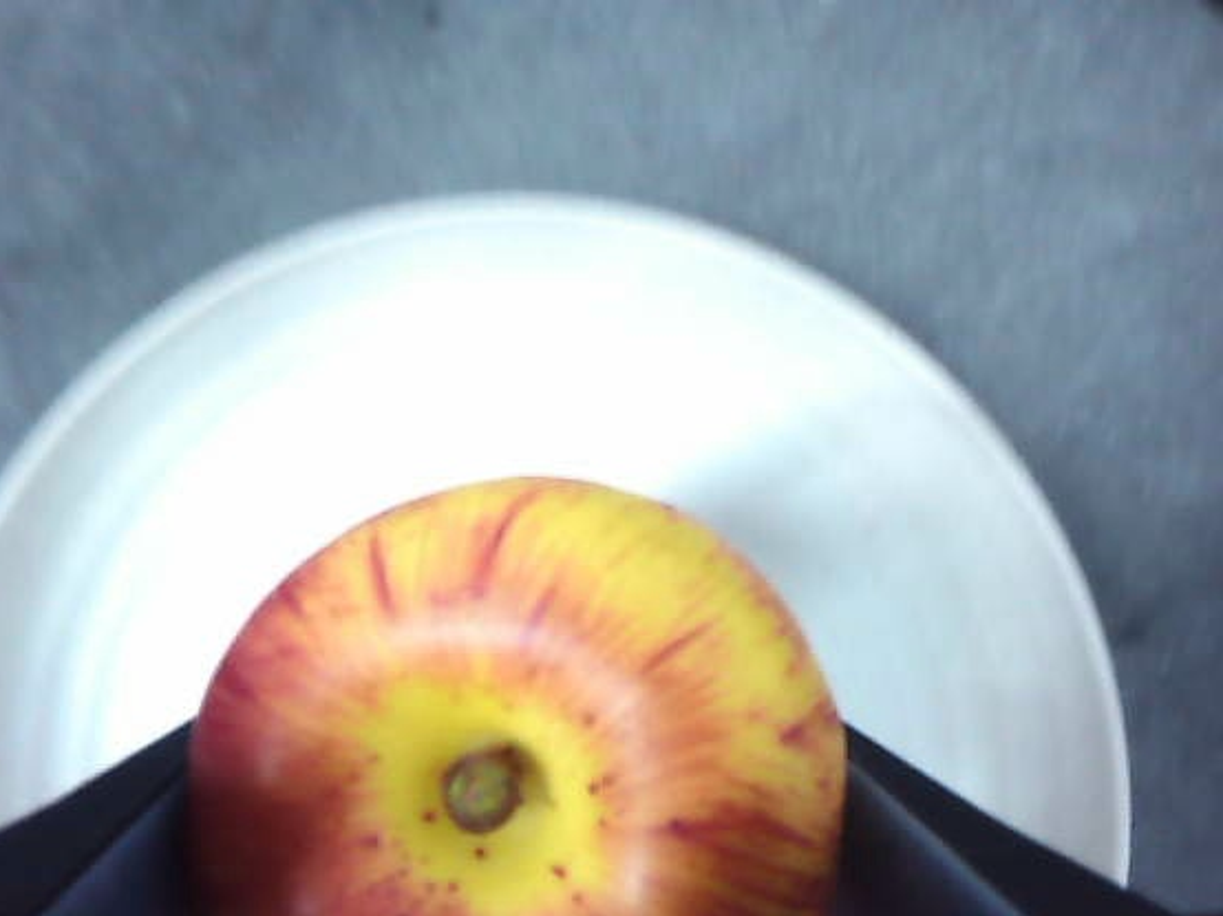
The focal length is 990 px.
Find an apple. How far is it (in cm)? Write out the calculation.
Pixel: (522, 733)
Endpoints: (190, 769), (844, 769)
Span in pixels = 844 − 190 = 654 px
Actual span ≈ 6.6 cm
Distance from the camera = focal length × actual span ÷ span in pixels = 990 × 6.6 ÷ 654 = 10.0 cm
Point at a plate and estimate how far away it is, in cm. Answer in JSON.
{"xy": [383, 358], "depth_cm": 19.1}
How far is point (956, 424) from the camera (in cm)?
17.1
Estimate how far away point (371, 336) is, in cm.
19.0
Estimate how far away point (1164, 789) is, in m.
0.18
